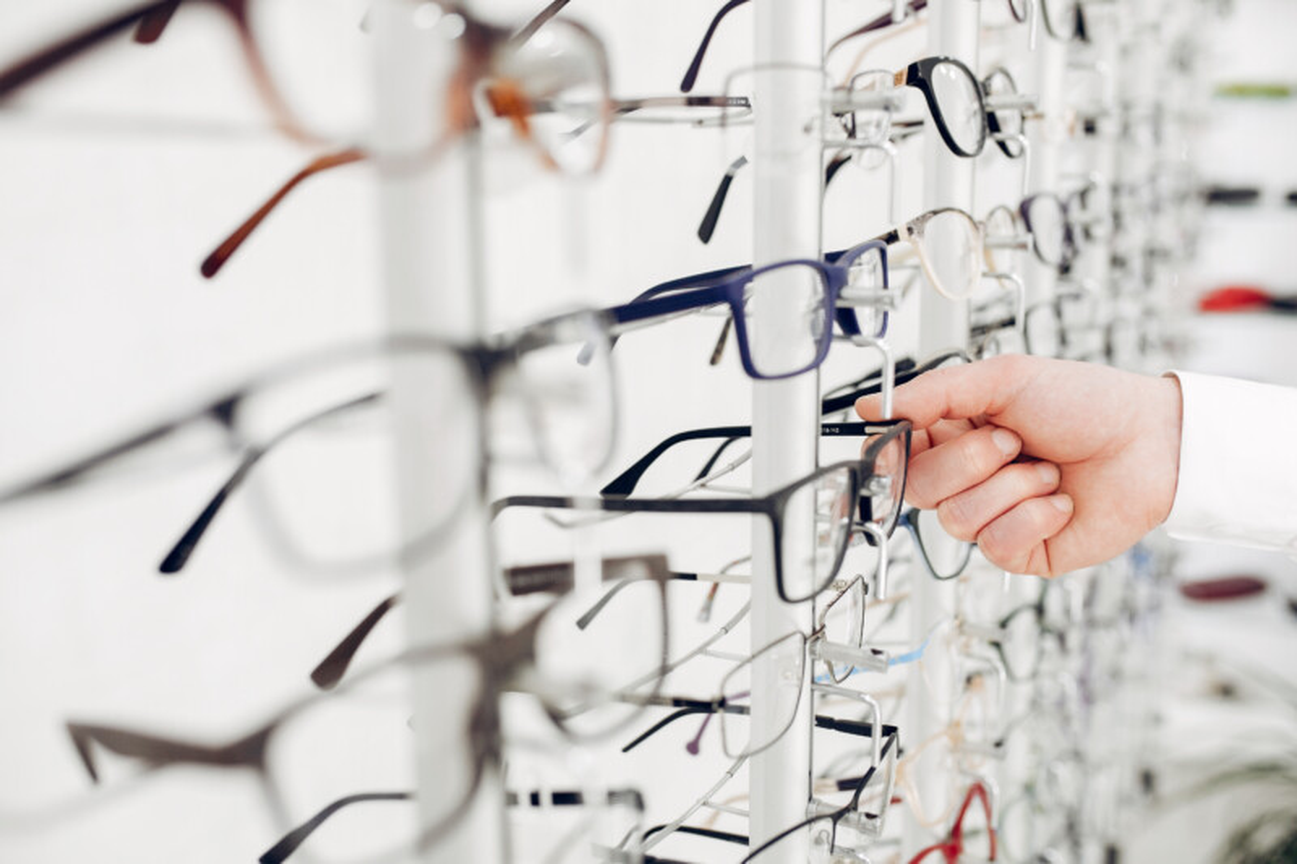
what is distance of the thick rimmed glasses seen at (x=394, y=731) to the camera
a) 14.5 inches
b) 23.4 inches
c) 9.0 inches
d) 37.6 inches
a
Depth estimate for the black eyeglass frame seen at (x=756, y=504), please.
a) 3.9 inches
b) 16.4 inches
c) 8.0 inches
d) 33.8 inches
b
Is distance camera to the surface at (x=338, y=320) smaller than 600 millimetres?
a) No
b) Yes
b
